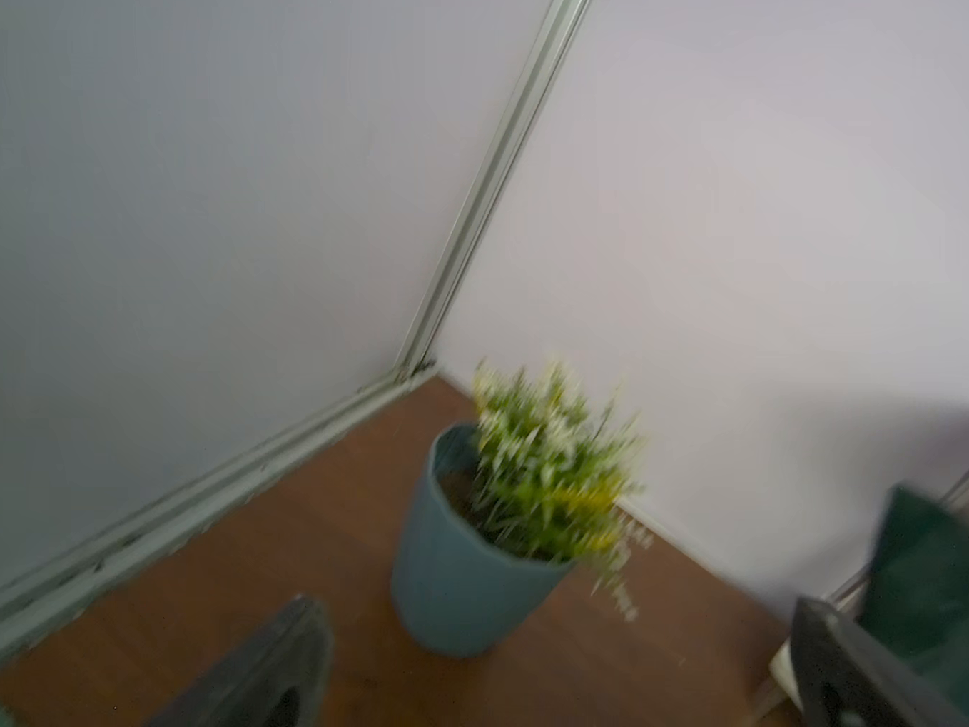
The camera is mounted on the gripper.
- Lateral offset, tool tip to the potted plant (centimeters)?
- 2.3 centimetres left
- Moving forward 40 centimetres along where it's aimed, does the hand stay short of the potted plant? Answer yes or no.
- no
